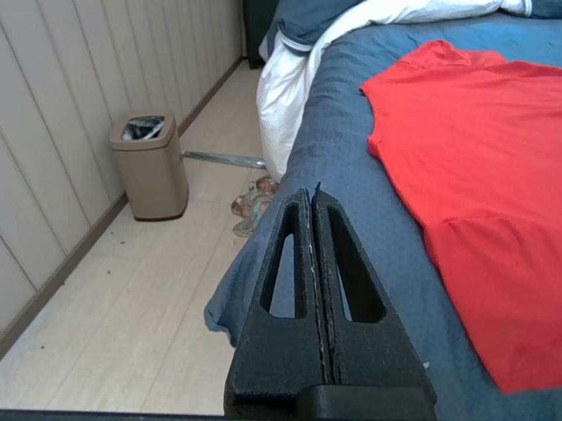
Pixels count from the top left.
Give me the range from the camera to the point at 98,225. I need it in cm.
109.8 centimeters.

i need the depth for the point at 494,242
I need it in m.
0.329 meters.

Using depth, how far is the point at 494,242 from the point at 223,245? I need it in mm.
845 millimeters.

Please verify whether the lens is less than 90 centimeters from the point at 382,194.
Yes.

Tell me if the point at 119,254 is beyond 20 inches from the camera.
Yes.

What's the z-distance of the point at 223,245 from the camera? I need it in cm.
109.5 centimeters.

